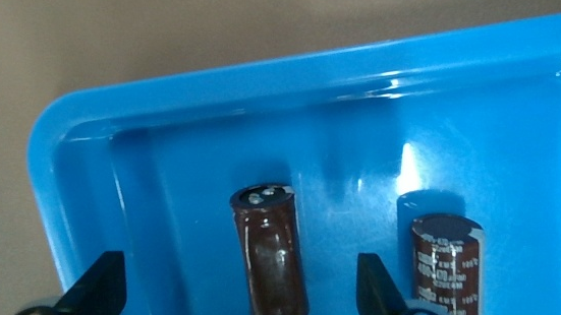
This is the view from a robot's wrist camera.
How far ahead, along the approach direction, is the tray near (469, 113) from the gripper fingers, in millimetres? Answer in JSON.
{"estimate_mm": 12}
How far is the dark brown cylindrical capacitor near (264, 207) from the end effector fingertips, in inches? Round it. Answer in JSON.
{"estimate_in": 1}
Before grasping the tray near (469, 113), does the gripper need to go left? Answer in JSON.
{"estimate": false}
